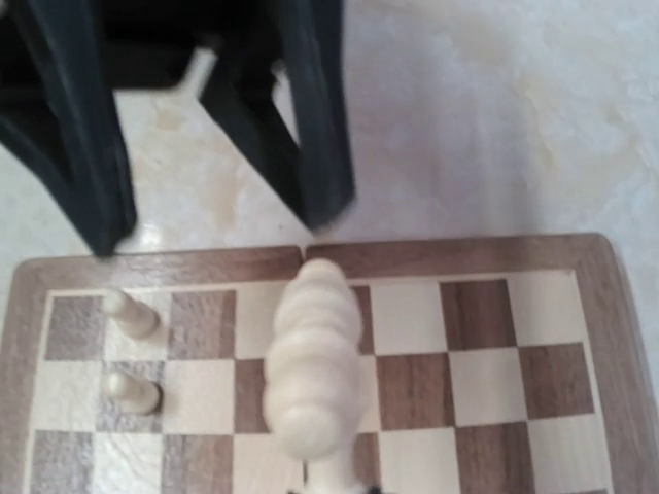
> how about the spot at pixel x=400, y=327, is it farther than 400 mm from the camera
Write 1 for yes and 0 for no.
0
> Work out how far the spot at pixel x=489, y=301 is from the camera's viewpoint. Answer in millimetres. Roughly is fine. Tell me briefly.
Its depth is about 219 mm.
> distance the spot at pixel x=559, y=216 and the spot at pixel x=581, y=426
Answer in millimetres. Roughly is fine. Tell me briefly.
It's about 114 mm.
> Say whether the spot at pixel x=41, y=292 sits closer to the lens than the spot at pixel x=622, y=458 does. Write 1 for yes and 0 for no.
0
